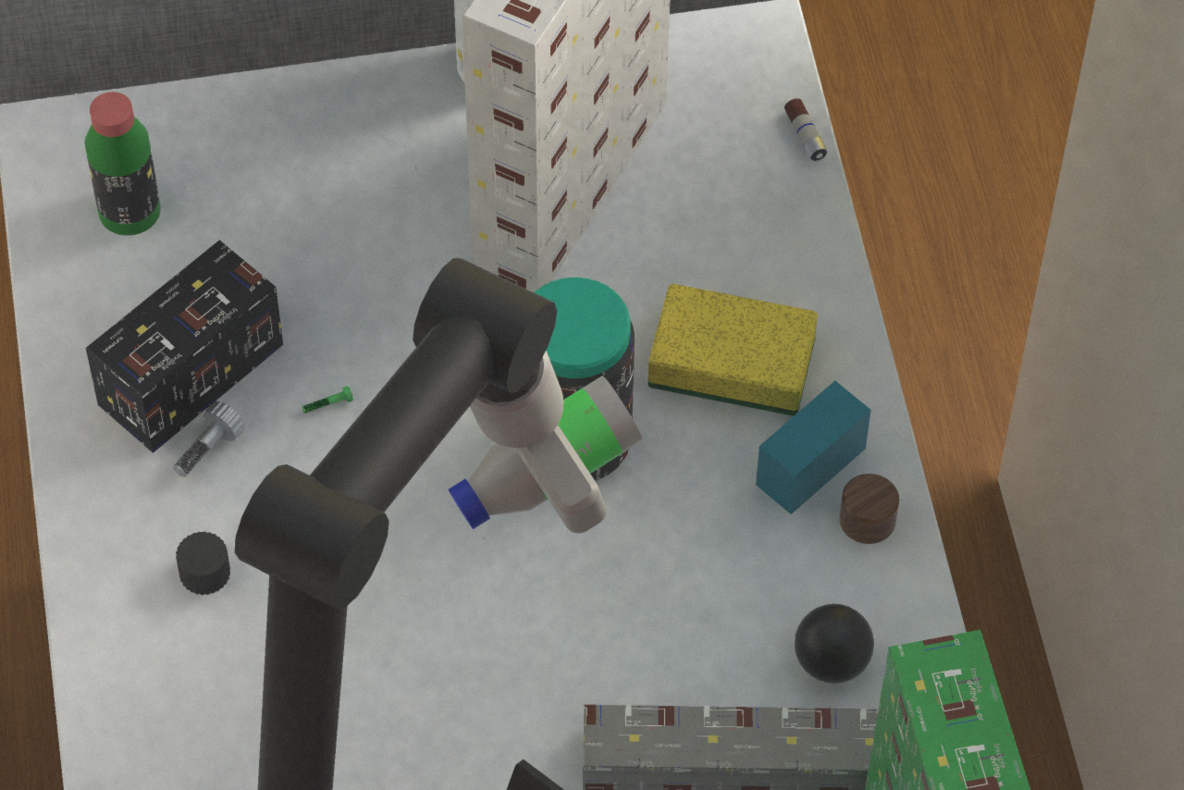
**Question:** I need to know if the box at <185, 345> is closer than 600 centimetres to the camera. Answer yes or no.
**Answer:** Yes.

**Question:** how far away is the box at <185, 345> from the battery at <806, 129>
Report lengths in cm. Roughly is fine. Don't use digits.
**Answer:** Fifty centimetres.

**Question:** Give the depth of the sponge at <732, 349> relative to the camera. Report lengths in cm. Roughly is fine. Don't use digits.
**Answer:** Two hundred forty-three centimetres.

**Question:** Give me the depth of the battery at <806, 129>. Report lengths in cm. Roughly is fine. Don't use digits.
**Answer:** Two hundred fifty-five centimetres.

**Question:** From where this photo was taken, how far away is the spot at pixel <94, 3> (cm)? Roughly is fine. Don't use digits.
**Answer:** Two hundred fifty-six centimetres.

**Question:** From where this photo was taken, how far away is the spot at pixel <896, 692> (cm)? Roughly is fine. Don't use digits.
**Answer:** Two hundred eight centimetres.

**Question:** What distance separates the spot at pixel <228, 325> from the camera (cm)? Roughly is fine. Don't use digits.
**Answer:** Two hundred thirty-nine centimetres.

